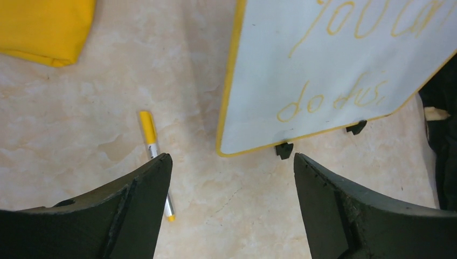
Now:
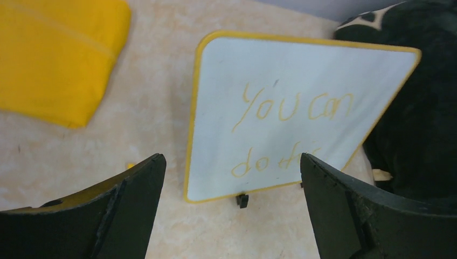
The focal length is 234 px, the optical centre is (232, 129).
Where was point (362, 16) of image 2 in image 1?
out of view
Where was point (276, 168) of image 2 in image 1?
[329, 109]
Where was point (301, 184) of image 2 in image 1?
[346, 129]
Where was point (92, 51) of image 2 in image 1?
out of view
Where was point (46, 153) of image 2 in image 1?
[29, 102]
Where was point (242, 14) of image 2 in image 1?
out of view
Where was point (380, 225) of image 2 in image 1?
on the gripper
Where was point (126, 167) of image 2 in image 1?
[138, 116]
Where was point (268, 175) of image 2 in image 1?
[317, 118]
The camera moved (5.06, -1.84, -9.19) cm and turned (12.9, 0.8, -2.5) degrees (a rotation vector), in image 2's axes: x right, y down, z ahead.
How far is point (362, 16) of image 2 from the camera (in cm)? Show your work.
In image 1: out of view, so can't triangulate
Estimated depth ≈ 59.9 cm
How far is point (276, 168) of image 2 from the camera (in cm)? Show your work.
In image 1: (329, 109)
Lens distortion: small
Corrected for the turn = (329, 109) rotated by (-12.9, -0.8, 2.5) degrees = (326, 166)
Disparity in x = 326 - 276 = 50 px
Pixels from centre = 326 - 232 = 94 px
Depth = (focal length * move right - pixels from centre * move ahead) / disparity = (234 * 5.06 - 94 * (-9.19)) / 50 = (1184.04 - (-863.86)) / 50 = 2047.9 / 50 = 41.0 cm
